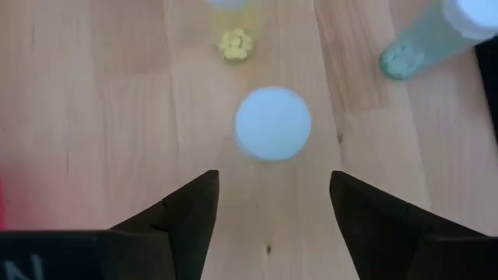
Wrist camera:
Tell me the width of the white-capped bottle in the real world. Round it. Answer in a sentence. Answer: The width across the white-capped bottle works out to 1 in.
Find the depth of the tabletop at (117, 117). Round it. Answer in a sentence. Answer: From the viewpoint of this photo, the tabletop is 6 in away.
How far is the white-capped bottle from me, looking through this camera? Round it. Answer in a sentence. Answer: The camera is separated from the white-capped bottle by 3 in.
